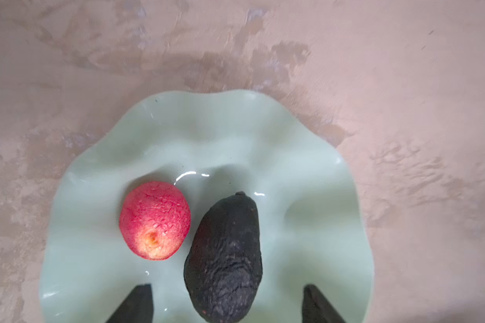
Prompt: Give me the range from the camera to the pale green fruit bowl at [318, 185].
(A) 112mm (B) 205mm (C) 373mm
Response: (B) 205mm

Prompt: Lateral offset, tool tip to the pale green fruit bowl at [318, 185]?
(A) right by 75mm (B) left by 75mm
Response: (A) right by 75mm

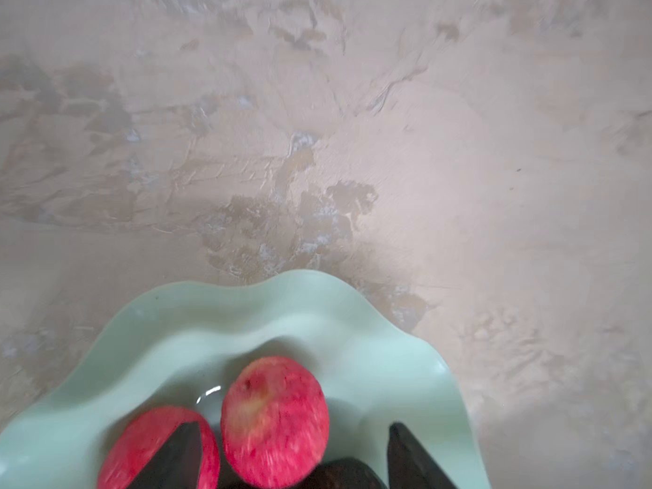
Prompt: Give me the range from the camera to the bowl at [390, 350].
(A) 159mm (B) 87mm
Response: (A) 159mm

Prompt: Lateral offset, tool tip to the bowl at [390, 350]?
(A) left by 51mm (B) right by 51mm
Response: (B) right by 51mm

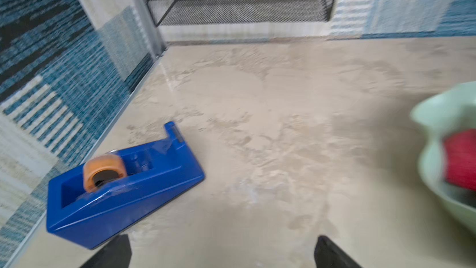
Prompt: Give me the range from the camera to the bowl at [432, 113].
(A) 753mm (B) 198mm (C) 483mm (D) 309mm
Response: (B) 198mm

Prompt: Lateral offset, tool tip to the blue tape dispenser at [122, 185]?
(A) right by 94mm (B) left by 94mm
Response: (B) left by 94mm

